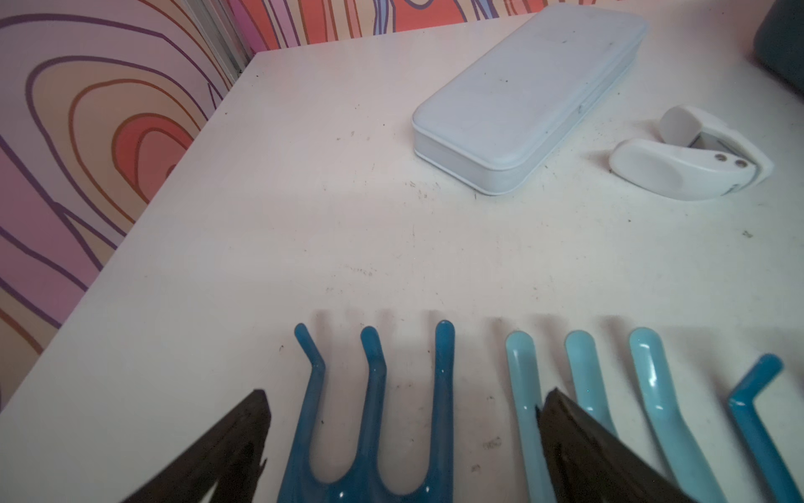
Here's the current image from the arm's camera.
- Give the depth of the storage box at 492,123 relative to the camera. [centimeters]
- 18cm
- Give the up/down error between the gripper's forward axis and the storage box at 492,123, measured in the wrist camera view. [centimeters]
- 7cm up
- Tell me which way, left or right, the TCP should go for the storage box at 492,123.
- right
